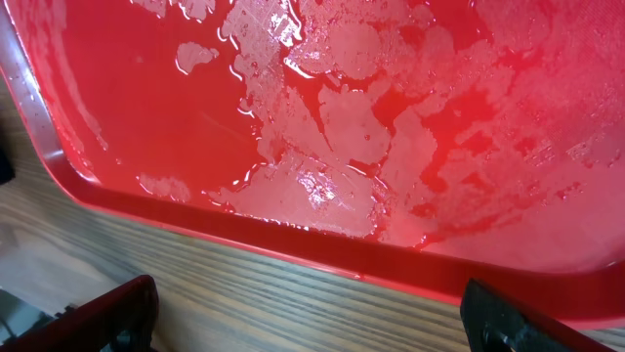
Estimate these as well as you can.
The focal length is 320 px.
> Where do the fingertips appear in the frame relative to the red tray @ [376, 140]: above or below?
The fingertips appear below the red tray @ [376, 140] in the frame.
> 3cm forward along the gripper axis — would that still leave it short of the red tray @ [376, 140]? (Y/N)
Y
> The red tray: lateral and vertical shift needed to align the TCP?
Depth aside, aligning with the red tray needs a move of 3.0cm to the right and 2.5cm up.
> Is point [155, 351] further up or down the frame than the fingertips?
Point [155, 351] is further down in the frame.
